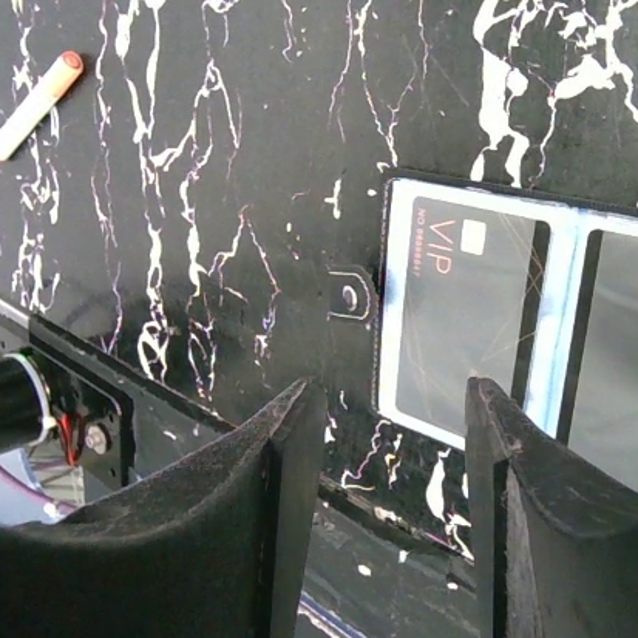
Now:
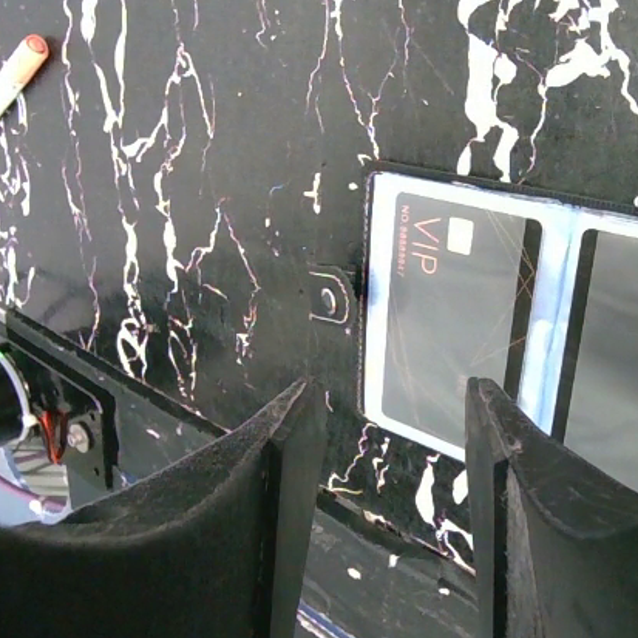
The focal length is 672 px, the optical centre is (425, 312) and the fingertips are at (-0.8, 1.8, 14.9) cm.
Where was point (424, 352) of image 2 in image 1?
[437, 349]
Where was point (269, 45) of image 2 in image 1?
[295, 61]
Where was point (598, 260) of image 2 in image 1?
[603, 258]
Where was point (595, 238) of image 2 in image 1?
[600, 238]
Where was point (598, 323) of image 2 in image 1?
[603, 318]
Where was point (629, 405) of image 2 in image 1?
[632, 396]
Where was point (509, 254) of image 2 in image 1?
[519, 253]
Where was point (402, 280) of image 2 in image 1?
[417, 280]
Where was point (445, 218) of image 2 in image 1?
[459, 220]
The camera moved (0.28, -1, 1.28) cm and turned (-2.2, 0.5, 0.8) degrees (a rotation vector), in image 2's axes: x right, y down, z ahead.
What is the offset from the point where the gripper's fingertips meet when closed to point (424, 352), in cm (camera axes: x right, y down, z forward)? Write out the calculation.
In image 1: (437, 349)
Lens distortion: small
Corrected for the turn = (437, 349) rotated by (2.2, -0.5, -0.8) degrees = (431, 323)
Disparity in y = 323 - 352 = -29 px
Pixels from centre = 323 - 312 = 11 px
Depth = (focal length * move down - pixels from centre * move ahead) / disparity = (672 * (-1) - 11 * 1.28) / (-29) = (-672 - 14.08) / (-29) = -686.08 / (-29) = 23.7 cm
Right of the camera = (x - centre x) * depth / focal length = (424 - 425) * 23.7 / 672 = 0.0 cm
Down from the camera = (y - centre y) * depth / focal length = (352 - 312) * 23.7 / 672 = 1.4 cm
Offset = (right, down, depth) - fingertips = (0.0, 1.4, 23.7) - (-0.8, 1.8, 14.9) = (0.8, -0.4, 8.8) cm
Would closing now pinch that exact spot? no
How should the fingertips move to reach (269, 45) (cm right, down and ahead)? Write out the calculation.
In image 1: (295, 61)
Lens distortion: small
Corrected for the turn = (295, 61) rotated by (2.2, -0.5, -0.8) degrees = (283, 33)
Disparity in x = 283 - 269 = 14 px
Pixels from centre = 283 - 425 = -142 px
Depth = (focal length * move right - pixels from centre * move ahead) / disparity = (672 * 0.28 - (-142) * 1.28) / 14 = (188.16 - (-181.76)) / 14 = 369.92 / 14 = 26.4 cm
Right of the camera = (x - centre x) * depth / focal length = (269 - 425) * 26.4 / 672 = -6.1 cm
Down from the camera = (y - centre y) * depth / focal length = (45 - 312) * 26.4 / 672 = -10.5 cm
Offset = (right, down, depth) - fingertips = (-6.1, -10.5, 26.4) - (-0.8, 1.8, 14.9) = (-5.3, -12.3, 11.5) cm
Would closing now pinch that exact spot? no
